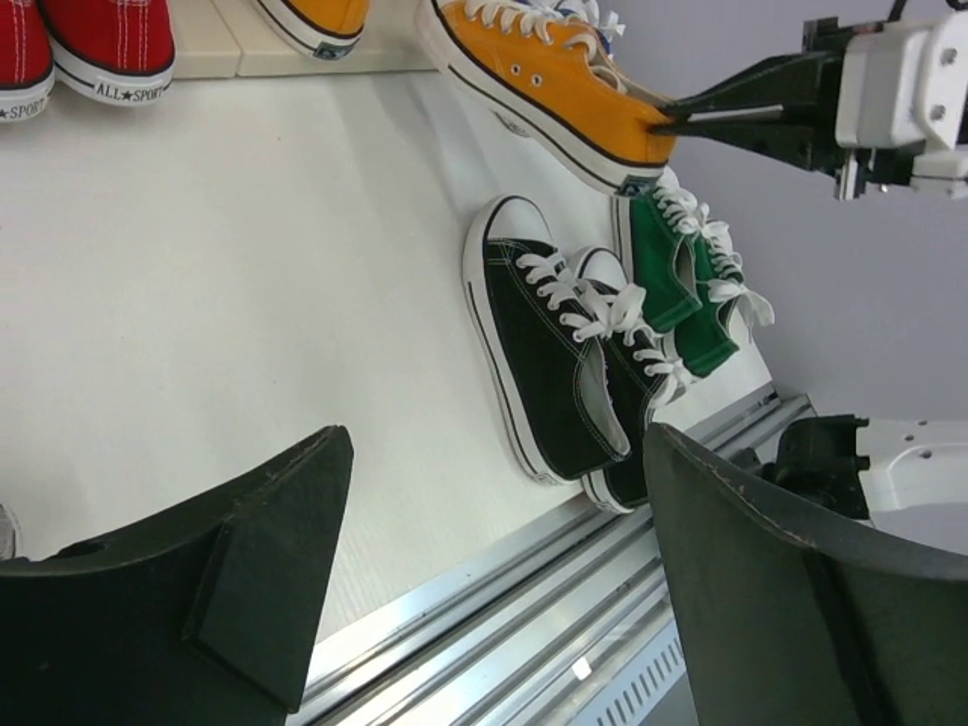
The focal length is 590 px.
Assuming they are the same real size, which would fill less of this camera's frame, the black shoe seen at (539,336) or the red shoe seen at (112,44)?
the black shoe
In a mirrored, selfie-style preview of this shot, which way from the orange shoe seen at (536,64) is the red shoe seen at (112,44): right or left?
right
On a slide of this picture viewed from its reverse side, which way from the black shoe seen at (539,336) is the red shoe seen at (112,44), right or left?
right
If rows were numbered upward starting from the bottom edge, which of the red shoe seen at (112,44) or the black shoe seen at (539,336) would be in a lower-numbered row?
the black shoe
